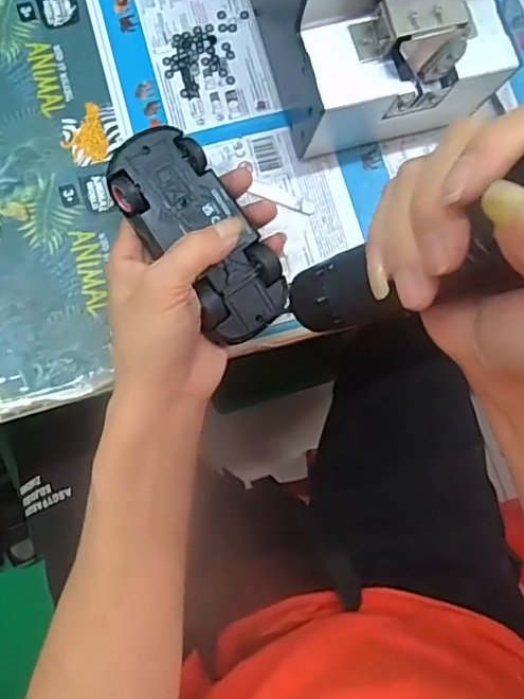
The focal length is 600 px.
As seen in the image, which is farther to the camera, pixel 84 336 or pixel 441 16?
pixel 84 336

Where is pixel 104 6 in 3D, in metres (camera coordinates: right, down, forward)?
(-0.116, -0.253, 0.403)

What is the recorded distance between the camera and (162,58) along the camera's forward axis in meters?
0.405

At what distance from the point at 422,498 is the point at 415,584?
0.236 ft

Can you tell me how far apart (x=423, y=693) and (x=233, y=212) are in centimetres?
29.9

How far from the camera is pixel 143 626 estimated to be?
1.159 ft

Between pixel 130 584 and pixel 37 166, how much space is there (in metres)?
0.269

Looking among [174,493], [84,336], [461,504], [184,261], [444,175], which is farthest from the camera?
[461,504]

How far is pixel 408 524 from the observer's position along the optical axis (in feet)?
1.875

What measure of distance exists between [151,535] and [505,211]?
266 mm

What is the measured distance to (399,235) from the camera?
222 mm

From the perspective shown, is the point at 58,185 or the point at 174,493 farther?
the point at 58,185

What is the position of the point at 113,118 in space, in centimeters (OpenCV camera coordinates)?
(-10.5, -16.4, 39.8)

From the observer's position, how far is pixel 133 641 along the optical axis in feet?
1.148

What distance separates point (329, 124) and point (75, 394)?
0.252m

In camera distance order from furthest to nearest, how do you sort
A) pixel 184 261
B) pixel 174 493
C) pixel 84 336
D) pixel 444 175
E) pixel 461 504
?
pixel 461 504 > pixel 84 336 > pixel 174 493 > pixel 184 261 > pixel 444 175

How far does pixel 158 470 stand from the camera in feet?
1.127

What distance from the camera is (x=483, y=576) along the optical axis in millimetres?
532

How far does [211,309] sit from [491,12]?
0.326 metres

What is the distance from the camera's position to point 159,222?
333 millimetres

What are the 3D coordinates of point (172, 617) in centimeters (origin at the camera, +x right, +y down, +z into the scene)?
(-5.3, 15.1, 36.5)

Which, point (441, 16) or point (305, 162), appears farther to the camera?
point (305, 162)

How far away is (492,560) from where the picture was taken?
0.524 metres
